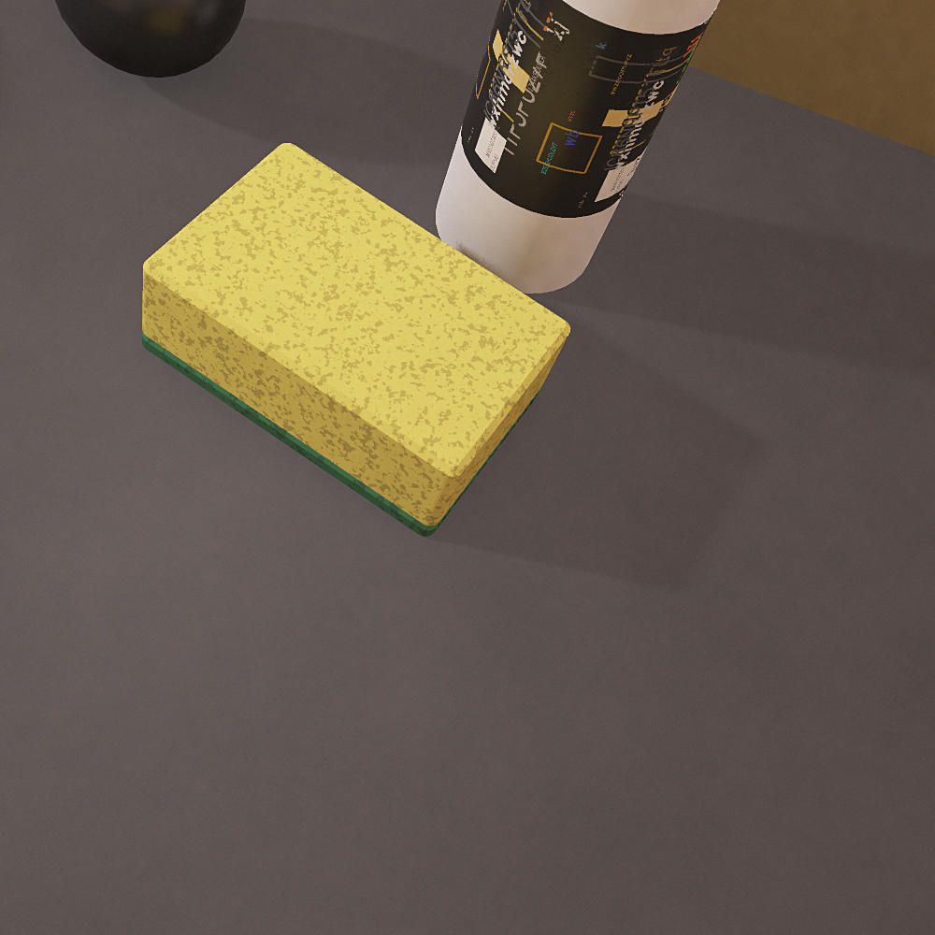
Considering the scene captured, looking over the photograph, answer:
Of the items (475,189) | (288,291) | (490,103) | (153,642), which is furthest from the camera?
(475,189)

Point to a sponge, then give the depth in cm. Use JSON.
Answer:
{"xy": [349, 334], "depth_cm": 34.5}

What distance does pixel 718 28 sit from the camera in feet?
1.621

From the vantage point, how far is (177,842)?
0.300 meters

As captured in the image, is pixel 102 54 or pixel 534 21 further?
pixel 102 54

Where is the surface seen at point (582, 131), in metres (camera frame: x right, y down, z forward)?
(0.035, -0.101, 0.357)

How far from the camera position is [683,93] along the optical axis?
1.645ft

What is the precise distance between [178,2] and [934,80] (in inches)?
12.08

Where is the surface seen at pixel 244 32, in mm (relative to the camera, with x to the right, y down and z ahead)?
(-86, -168, 456)

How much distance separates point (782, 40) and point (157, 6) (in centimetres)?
25.6

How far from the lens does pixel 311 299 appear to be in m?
0.348

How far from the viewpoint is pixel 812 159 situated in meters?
0.500

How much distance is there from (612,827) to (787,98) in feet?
1.094

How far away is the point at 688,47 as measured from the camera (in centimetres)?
34.2

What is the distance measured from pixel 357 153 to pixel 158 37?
81 millimetres

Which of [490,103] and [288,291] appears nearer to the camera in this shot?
[288,291]

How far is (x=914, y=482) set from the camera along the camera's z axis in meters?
0.422

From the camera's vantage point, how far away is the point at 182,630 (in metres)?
0.329
